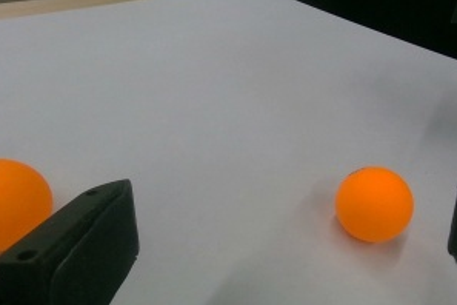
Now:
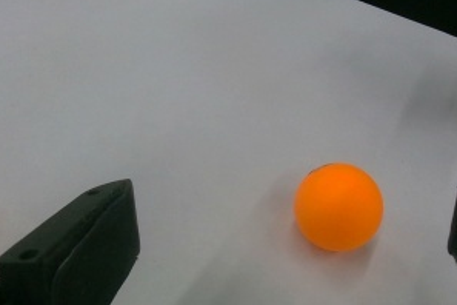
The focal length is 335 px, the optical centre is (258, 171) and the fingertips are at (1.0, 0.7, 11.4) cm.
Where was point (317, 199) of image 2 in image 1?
[356, 197]
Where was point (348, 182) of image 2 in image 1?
[382, 182]
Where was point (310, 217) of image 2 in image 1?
[349, 212]
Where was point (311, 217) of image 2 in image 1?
[350, 212]
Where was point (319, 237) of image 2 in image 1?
[357, 230]
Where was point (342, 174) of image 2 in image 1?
[377, 176]
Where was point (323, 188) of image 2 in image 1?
[361, 187]
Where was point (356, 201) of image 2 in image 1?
[389, 198]
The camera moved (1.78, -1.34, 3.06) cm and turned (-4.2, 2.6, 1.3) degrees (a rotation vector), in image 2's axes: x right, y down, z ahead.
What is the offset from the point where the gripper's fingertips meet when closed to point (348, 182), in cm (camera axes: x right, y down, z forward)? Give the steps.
In image 1: (382, 182)
Lens distortion: small
With the camera's turn undone = (382, 182) rotated by (4.2, -2.6, -1.3) degrees = (365, 155)
Disparity in y = 155 - 182 = -27 px
Pixels from centre = 155 - 171 = -16 px
Depth = (focal length * move down - pixels from centre * move ahead) / disparity = (335 * (-1.34) - (-16) * 3.06) / (-27) = (-448.9 - (-48.96)) / (-27) = -399.94 / (-27) = 14.8 cm
Right of the camera = (x - centre x) * depth / focal length = (348 - 258) * 14.8 / 335 = 4.0 cm
Down from the camera = (y - centre y) * depth / focal length = (182 - 171) * 14.8 / 335 = 0.5 cm
From the fingertips = (right, down, depth) - fingertips = (4.0, 0.5, 14.8) - (1.0, 0.7, 11.4) = (3.0, -0.2, 3.4) cm
Between the fingers? no
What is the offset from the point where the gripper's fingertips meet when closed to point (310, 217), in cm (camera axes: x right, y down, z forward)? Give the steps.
In image 1: (349, 212)
Lens distortion: small
With the camera's turn undone = (349, 212) rotated by (4.2, -2.6, -1.3) degrees = (333, 185)
Disparity in y = 185 - 217 = -32 px
Pixels from centre = 185 - 171 = 14 px
Depth = (focal length * move down - pixels from centre * move ahead) / disparity = (335 * (-1.34) - 14 * 3.06) / (-32) = (-448.9 - 42.84) / (-32) = -491.74 / (-32) = 15.4 cm
Right of the camera = (x - centre x) * depth / focal length = (310 - 258) * 15.4 / 335 = 2.4 cm
Down from the camera = (y - centre y) * depth / focal length = (217 - 171) * 15.4 / 335 = 2.1 cm
From the fingertips = (right, down, depth) - fingertips = (2.4, 2.1, 15.4) - (1.0, 0.7, 11.4) = (1.4, 1.4, 4.0) cm
Between the fingers? no
